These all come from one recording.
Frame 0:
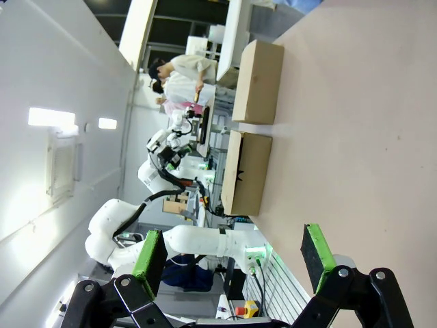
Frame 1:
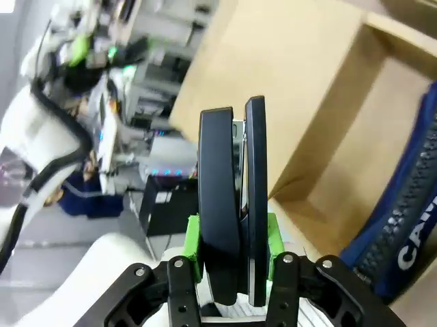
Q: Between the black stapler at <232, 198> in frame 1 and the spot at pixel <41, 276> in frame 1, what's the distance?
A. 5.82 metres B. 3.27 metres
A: B
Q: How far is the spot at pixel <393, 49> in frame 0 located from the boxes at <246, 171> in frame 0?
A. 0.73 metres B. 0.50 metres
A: B
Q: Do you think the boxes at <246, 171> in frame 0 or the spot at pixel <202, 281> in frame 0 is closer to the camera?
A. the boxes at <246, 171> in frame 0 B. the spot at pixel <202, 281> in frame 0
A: A
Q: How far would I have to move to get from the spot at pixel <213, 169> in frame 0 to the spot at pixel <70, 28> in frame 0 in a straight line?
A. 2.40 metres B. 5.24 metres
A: A
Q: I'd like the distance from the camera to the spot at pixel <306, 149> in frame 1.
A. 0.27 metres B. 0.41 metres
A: A
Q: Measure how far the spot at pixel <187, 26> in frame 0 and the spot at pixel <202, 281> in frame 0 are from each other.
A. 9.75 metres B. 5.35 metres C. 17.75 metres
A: B
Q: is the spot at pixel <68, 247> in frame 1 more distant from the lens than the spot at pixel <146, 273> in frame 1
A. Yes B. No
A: A
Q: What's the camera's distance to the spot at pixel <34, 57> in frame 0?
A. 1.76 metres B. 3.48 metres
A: A
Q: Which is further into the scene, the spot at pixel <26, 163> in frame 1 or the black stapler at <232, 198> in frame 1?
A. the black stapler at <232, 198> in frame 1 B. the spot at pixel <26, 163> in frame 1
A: B
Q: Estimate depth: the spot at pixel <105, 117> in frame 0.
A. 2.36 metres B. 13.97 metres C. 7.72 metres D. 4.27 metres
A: D
